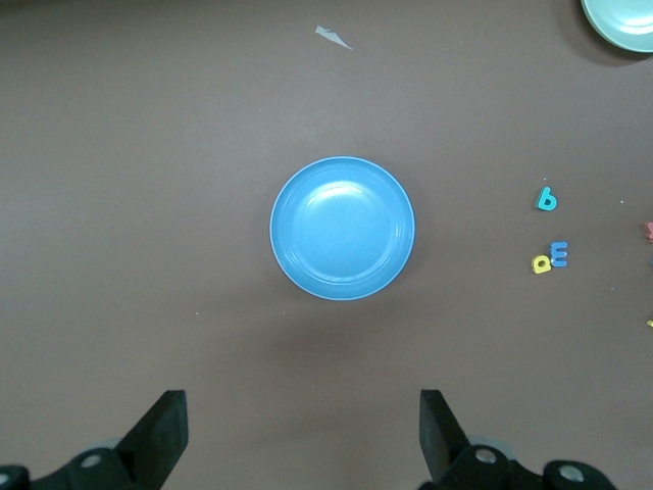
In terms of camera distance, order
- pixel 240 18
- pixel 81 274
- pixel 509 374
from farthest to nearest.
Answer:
pixel 509 374 → pixel 81 274 → pixel 240 18

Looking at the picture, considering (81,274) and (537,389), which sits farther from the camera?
(537,389)

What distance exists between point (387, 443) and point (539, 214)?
0.414 m

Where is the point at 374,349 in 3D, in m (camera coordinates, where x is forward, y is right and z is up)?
(0.590, 0.068, -0.149)

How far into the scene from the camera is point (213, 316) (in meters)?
0.575

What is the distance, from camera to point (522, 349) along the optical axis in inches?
23.54

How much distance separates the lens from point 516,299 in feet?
1.925

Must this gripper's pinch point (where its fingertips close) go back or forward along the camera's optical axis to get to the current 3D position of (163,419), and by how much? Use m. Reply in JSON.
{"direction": "back", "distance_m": 0.035}

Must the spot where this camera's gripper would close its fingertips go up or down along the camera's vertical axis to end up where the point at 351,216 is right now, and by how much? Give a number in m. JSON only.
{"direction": "up", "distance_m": 0.108}

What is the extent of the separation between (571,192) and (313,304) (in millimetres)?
408

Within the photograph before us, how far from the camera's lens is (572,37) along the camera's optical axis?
53.6 centimetres

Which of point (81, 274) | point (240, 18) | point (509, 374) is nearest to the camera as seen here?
point (240, 18)

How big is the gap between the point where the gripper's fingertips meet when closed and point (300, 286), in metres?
0.388

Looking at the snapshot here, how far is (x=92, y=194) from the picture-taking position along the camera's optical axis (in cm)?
54.5

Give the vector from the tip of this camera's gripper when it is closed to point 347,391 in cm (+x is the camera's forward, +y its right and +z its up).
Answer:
(43.3, 3.7, -15.3)

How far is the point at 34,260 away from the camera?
1.823ft

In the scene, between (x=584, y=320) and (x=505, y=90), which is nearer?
(x=505, y=90)

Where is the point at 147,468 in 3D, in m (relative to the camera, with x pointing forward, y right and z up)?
(0.119, -0.055, -0.066)

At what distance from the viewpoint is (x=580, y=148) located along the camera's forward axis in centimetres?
55.9

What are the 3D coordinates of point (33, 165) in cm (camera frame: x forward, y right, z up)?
(53.7, -40.7, 11.5)

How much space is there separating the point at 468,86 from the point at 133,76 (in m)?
0.456

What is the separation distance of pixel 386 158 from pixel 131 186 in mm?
357

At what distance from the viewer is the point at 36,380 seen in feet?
1.903

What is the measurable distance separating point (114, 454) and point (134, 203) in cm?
50.8

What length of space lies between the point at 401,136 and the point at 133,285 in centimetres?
43.5

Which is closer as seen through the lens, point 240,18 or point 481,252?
point 240,18

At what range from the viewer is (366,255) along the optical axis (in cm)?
56.3
